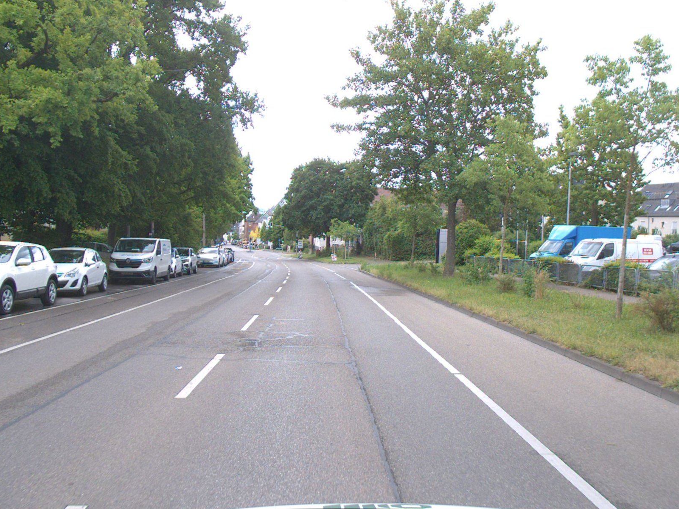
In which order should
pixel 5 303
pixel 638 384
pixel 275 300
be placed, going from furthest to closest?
pixel 275 300 > pixel 5 303 > pixel 638 384

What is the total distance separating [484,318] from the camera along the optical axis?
16.0 metres

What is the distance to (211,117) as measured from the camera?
4425 centimetres

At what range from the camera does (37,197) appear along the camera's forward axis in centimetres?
2607

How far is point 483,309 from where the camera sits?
54.7 feet

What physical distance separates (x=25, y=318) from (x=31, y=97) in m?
10.3

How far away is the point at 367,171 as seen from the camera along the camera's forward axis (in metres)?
31.2

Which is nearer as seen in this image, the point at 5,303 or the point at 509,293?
the point at 5,303

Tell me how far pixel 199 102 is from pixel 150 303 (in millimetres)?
26483

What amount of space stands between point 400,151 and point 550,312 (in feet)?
48.7

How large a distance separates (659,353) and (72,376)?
767 cm

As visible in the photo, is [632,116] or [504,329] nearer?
[632,116]

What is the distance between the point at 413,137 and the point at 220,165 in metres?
18.4

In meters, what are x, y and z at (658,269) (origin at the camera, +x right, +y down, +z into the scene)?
(10.41, 0.45, 22.30)

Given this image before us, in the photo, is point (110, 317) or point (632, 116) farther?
point (110, 317)

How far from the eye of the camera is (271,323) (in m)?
14.7

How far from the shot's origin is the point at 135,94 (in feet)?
75.0

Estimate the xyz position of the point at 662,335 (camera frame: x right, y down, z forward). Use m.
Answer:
(5.17, 1.23, 10.96)

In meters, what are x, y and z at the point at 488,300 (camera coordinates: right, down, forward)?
(4.09, 1.19, 18.79)

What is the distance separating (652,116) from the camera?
12.4 meters

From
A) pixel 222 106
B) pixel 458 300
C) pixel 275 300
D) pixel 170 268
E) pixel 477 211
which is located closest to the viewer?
pixel 458 300

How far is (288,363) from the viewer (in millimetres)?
9336

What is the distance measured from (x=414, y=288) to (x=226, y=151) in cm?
2101
